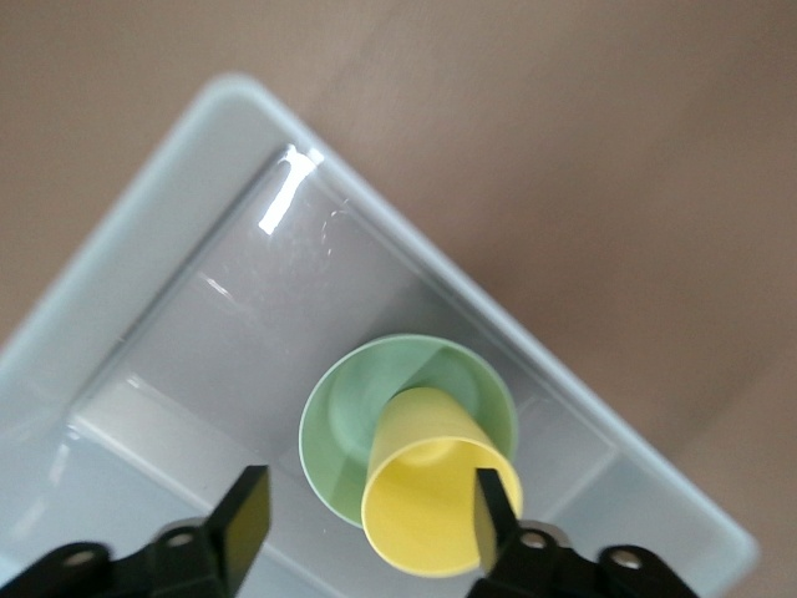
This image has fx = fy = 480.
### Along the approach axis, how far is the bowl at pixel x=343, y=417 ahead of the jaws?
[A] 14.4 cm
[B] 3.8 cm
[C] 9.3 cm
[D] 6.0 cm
[A] 14.4 cm

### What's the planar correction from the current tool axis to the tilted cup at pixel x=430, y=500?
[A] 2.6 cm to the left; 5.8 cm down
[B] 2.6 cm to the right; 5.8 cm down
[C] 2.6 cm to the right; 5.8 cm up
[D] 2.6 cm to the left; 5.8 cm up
[B] 2.6 cm to the right; 5.8 cm down

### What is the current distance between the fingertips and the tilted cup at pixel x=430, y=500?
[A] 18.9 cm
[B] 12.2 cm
[B] 12.2 cm

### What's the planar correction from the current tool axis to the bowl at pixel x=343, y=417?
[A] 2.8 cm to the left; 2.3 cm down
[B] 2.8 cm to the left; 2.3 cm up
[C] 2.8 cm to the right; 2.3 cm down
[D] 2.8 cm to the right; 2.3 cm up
[A] 2.8 cm to the left; 2.3 cm down

